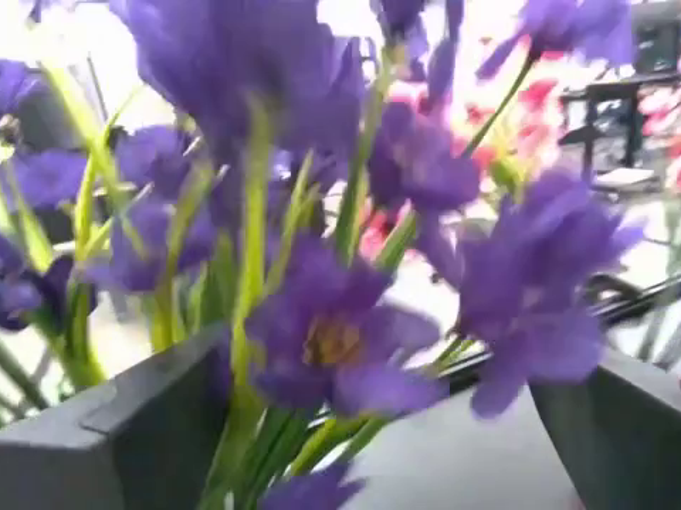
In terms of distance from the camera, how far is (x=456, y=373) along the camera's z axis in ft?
1.651

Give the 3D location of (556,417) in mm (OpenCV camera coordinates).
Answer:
(43, 33, 91)

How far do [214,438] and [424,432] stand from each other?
0.386 m

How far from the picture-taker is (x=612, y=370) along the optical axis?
0.253ft

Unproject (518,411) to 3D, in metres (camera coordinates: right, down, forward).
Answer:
(0.175, 0.155, 0.450)

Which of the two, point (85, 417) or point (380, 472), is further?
point (380, 472)

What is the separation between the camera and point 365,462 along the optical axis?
409 mm

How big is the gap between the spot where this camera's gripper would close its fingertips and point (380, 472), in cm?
33.5

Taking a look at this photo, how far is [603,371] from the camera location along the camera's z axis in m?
0.079

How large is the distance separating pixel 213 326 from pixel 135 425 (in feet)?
0.121

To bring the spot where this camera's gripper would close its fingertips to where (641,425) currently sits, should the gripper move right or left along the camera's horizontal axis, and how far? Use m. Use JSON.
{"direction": "right", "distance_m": 0.036}

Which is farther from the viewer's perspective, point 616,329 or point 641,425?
point 616,329

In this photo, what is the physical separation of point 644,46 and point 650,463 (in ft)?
14.080

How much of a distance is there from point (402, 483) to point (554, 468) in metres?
0.128

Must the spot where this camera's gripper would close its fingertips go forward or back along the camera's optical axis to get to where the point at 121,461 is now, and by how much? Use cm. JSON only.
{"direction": "back", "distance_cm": 5.0}

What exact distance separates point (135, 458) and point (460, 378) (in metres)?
0.480

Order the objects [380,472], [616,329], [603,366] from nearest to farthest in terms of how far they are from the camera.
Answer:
[603,366], [380,472], [616,329]

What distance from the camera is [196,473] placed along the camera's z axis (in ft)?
0.271

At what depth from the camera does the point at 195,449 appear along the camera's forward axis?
8.2 cm

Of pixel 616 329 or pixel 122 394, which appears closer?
pixel 122 394

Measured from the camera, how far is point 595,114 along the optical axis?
3710 mm

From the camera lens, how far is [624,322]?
574 millimetres

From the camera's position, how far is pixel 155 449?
68 mm

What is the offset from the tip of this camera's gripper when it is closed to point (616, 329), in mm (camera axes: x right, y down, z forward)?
(330, 72, 453)

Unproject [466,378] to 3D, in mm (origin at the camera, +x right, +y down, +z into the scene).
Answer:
(138, 137, 505)

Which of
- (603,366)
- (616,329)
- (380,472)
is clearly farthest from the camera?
(616,329)
